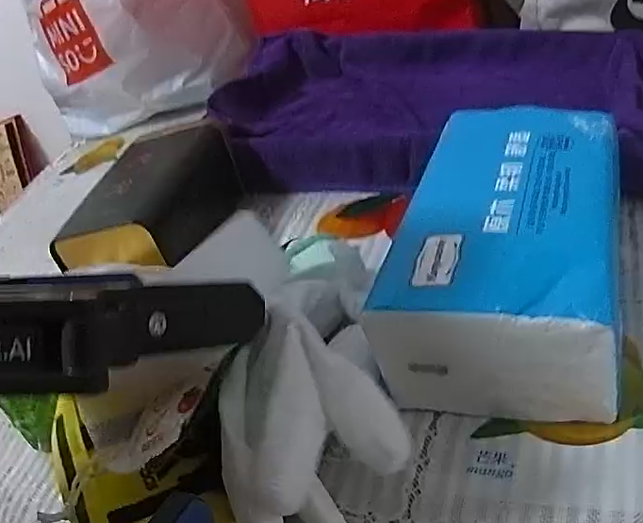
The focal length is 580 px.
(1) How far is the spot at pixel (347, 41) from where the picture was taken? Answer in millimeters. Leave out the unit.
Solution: 533
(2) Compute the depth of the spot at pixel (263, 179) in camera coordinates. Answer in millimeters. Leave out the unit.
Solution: 401
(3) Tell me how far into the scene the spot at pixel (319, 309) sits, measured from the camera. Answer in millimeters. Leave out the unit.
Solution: 237
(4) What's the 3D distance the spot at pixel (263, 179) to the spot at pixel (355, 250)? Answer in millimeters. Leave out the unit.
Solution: 111
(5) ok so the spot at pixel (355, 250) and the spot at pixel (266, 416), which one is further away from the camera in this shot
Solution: spot at pixel (355, 250)
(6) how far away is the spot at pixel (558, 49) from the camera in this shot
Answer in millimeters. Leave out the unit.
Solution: 436
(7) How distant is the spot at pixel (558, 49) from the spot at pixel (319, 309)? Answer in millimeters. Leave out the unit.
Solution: 341
